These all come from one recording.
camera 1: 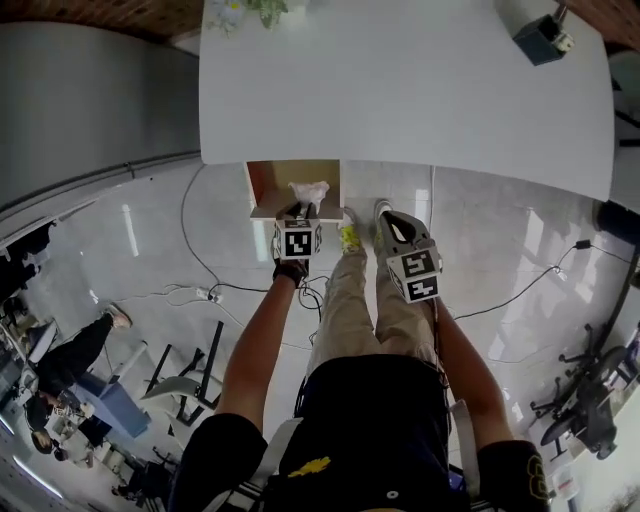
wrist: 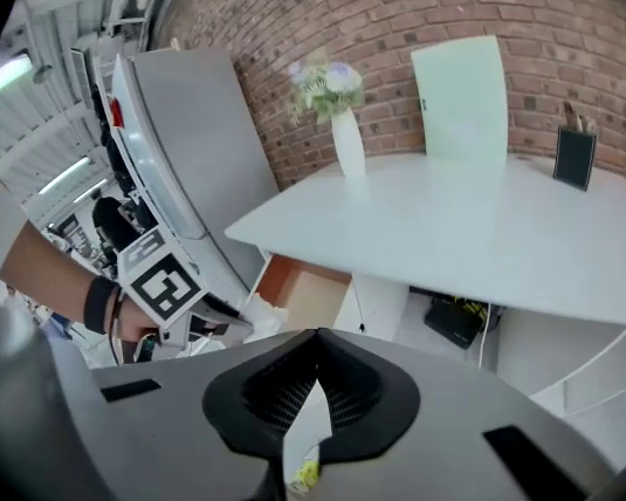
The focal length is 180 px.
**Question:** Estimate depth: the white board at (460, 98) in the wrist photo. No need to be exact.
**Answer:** Around 28 cm

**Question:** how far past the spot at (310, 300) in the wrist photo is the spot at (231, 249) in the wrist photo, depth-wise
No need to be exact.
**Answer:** Around 30 cm

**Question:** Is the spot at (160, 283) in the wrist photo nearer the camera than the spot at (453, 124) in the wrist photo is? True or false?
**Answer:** True

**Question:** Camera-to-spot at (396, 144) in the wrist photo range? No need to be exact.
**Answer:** Around 58 cm

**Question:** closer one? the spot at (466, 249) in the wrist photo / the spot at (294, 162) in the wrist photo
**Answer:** The spot at (466, 249) in the wrist photo

